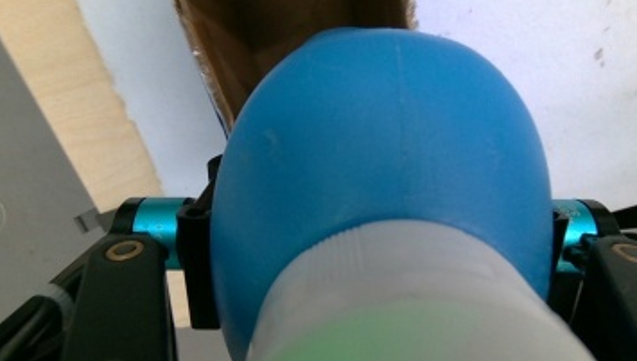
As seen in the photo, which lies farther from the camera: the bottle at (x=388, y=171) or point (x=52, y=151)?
Point (x=52, y=151) sits farther back.
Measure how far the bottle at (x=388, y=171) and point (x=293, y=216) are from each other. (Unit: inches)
About 0.8 in, straight-line.
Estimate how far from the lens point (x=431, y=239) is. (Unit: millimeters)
Around 70 mm.
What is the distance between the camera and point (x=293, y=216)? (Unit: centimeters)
8.0 cm or so.
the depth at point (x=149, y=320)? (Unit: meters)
Estimated at 0.065 m.
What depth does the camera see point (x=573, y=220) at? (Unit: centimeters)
Around 10.0 cm.
